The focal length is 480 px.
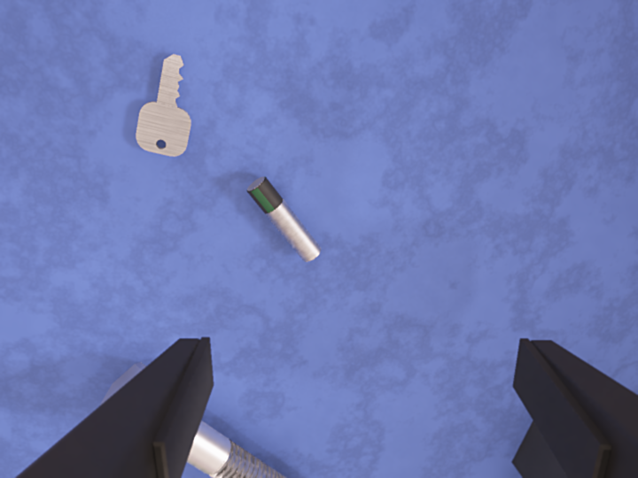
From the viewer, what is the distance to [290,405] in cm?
26.8

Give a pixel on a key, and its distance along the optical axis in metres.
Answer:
(165, 115), 0.194 metres

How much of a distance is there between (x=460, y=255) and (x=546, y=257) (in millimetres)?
52

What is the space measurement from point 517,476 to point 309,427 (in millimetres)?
163

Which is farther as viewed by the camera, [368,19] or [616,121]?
[616,121]

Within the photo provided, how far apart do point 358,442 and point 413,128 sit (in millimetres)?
186

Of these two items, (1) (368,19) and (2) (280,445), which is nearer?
(1) (368,19)

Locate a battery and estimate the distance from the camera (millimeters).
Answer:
(283, 219), 214 millimeters

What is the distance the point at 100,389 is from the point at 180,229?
0.094m

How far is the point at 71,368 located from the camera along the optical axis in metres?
0.231

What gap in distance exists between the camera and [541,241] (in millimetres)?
260

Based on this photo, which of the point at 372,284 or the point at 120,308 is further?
the point at 372,284

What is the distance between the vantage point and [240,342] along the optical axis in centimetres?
24.5

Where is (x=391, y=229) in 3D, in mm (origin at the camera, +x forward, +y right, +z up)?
(239, 36, 5)

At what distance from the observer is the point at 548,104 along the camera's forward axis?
0.756ft

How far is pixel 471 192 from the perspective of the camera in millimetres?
240

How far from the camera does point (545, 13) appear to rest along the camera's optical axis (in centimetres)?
21.3

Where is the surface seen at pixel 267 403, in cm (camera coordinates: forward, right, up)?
(26.4, -2.8, -9.0)

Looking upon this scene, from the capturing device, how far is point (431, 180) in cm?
23.3
